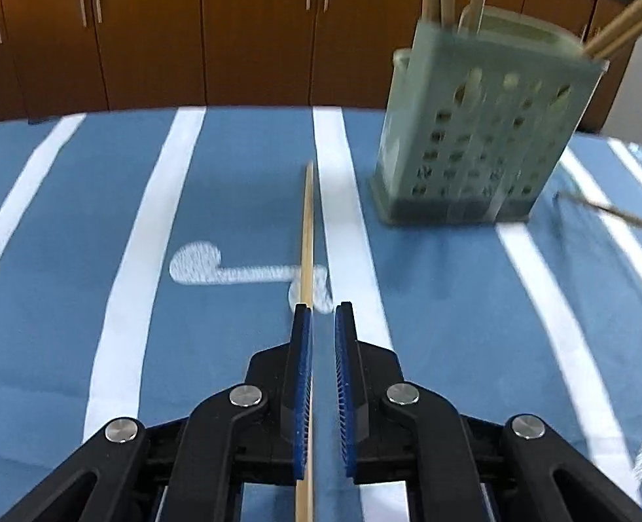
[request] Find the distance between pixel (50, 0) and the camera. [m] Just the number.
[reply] 0.903
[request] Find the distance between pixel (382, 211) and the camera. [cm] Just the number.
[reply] 28.0
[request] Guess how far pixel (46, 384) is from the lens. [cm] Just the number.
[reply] 17.4
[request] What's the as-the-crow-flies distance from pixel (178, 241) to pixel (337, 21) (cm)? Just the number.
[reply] 121.9
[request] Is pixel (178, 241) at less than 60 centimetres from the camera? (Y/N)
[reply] Y
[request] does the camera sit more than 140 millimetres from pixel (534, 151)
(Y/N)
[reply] Y
